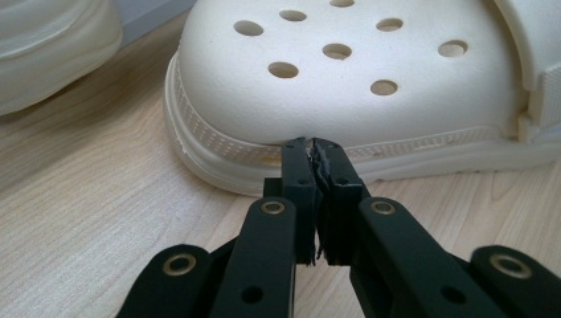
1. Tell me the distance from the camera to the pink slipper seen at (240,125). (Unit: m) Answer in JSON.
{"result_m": null}
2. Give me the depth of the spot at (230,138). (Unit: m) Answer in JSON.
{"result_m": 0.108}
